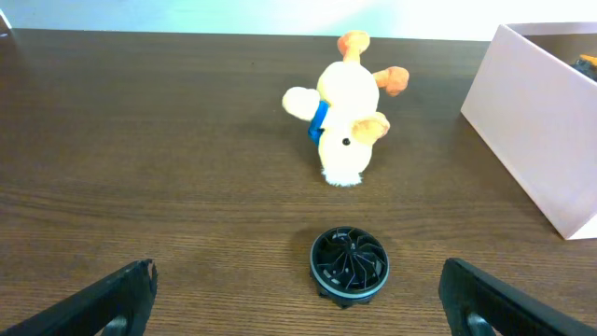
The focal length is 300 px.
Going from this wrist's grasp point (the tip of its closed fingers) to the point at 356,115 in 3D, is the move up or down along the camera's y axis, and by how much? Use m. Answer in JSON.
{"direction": "up", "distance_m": 0.082}

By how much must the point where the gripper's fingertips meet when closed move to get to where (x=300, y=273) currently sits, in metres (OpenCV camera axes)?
(0.001, 0.040, 0.121)

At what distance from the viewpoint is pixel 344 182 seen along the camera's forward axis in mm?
273

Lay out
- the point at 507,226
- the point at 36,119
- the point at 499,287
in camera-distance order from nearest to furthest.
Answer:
the point at 499,287 < the point at 507,226 < the point at 36,119

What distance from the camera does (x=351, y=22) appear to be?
534 millimetres

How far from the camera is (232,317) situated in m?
0.193

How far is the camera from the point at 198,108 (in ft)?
1.205

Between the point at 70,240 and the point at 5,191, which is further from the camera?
the point at 5,191

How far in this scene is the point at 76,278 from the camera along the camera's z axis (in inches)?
8.27

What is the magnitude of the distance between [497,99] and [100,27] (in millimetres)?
654

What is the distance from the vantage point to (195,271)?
0.708 ft

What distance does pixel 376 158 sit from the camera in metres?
0.306

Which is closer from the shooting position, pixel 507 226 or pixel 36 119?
pixel 507 226

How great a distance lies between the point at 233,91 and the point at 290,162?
16.0 cm

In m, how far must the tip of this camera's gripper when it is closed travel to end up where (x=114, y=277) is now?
0.051

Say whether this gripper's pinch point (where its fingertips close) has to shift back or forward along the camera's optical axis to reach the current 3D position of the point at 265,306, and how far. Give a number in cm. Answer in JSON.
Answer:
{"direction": "forward", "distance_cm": 10.3}

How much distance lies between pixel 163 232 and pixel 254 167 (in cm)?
9.9

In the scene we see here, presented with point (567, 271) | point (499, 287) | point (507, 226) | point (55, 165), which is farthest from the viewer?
point (55, 165)

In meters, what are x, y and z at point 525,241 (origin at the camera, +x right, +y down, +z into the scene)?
(0.179, 0.057, 0.238)

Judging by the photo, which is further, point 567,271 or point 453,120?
point 453,120

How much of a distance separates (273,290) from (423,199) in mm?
152

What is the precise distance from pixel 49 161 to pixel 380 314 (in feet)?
1.091

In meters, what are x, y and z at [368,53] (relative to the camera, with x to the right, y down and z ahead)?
(0.112, -0.187, 0.491)

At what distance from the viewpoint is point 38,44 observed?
19.85 inches

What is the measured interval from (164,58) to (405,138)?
14.97 inches

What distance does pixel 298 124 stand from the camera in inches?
13.61

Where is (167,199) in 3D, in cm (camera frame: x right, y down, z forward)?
(-11.6, 2.6, 26.3)
